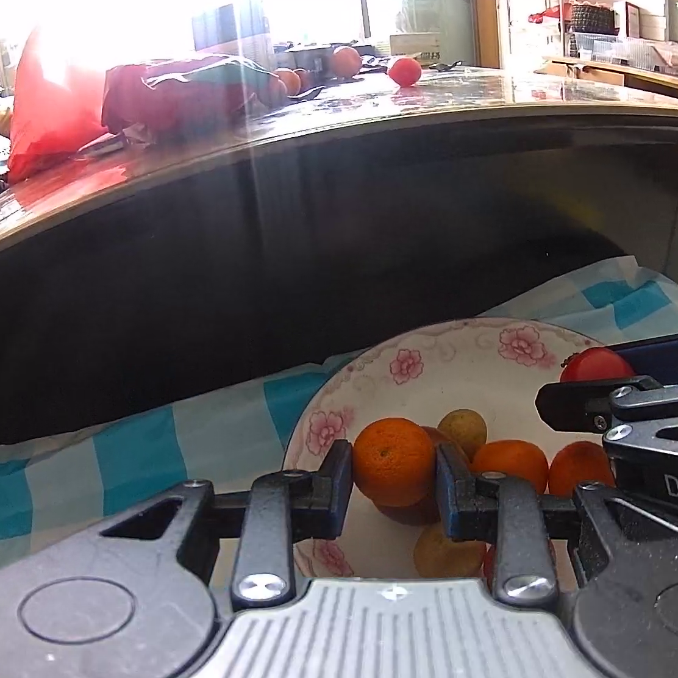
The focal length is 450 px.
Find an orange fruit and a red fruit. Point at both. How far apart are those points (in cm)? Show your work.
Orange fruit: pixel (391, 450), depth ≈ 14.0 cm
Red fruit: pixel (597, 361), depth ≈ 15.3 cm
Gap in the image plane ≈ 8.0 cm
Depth gap = 15.3 − 14.0 = 1.3 cm
Distance = √(gap in the image plane² + depth gap²) = √(8.0² + 1.3²) = 8.1 cm
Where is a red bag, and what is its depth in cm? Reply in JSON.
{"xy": [59, 89], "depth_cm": 35.1}
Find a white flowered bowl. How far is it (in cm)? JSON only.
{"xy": [486, 364], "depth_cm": 24.3}
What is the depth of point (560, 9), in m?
1.396
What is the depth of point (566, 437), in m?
0.208
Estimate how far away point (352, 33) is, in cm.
210.2
